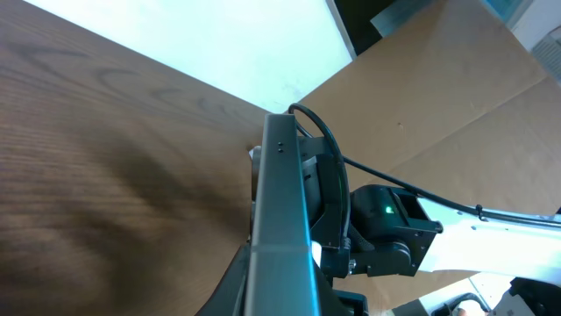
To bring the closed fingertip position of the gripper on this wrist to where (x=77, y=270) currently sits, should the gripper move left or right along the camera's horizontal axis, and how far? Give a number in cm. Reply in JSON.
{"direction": "left", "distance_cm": 18.7}

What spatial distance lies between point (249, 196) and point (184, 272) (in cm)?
26.9

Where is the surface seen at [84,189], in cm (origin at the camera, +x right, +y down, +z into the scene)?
(-21.6, 3.3, 30.8)

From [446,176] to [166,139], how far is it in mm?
785

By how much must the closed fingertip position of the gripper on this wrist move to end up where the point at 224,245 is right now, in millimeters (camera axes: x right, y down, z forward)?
(-91, 104, 357)

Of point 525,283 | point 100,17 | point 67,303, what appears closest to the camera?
point 67,303

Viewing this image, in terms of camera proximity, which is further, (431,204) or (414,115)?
(414,115)

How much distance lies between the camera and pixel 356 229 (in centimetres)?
26.0

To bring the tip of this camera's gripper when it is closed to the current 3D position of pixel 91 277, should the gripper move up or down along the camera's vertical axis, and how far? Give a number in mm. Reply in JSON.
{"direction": "down", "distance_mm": 78}

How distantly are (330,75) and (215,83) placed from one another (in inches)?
20.02

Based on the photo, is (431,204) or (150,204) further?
(150,204)

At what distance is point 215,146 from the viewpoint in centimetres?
60.7

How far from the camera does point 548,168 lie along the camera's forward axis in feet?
2.462

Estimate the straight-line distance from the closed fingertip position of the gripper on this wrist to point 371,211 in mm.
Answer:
190

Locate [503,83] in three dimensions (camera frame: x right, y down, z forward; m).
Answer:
(0.643, -0.217, 0.821)

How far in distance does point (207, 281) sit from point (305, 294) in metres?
0.362

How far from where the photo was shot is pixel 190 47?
2.018ft

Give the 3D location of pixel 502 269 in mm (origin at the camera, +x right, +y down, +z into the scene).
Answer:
(214, 108, 274)

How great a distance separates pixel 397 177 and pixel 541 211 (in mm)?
363

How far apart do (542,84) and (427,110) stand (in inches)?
11.42

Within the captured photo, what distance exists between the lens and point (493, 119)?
32.30 inches

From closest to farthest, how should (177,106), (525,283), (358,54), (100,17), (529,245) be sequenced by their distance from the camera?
(529,245), (525,283), (100,17), (177,106), (358,54)

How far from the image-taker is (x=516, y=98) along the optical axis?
2.633 feet

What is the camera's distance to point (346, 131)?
101.2 cm

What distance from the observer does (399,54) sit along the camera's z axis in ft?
3.183

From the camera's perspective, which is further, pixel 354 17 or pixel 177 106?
pixel 354 17

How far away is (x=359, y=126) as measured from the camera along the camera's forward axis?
3.258 feet
